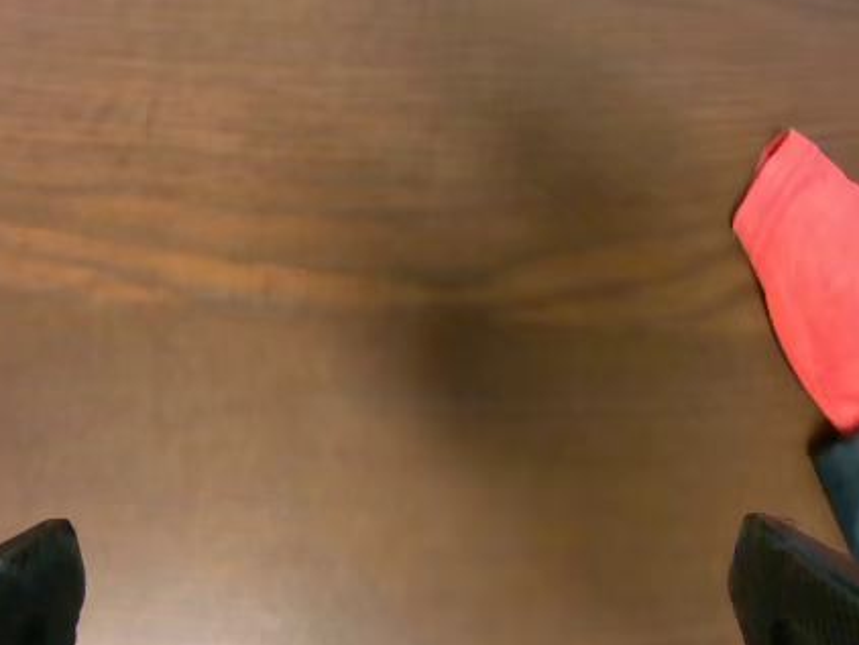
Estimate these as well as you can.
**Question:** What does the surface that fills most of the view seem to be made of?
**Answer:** It seems to be made of wood, with the grain showing.

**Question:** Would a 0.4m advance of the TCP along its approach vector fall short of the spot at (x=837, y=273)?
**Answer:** No.

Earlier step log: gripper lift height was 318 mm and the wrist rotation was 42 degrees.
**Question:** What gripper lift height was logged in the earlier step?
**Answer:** The logged gripper lift height was 318 mm.

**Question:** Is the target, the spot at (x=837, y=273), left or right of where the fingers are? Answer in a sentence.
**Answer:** To grasp the spot at (x=837, y=273), the jaws have to slide right.

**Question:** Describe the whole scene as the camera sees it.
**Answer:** The camera looks onto a mostly empty brown surface with streaks of grain and a soft shadow near the middle. A bright coral-red item that looks like fabric enters from the right edge, with a dark bluish item just below it. Dark gripper tips show in the two bottom corners.

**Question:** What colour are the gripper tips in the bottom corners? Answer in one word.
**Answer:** Black

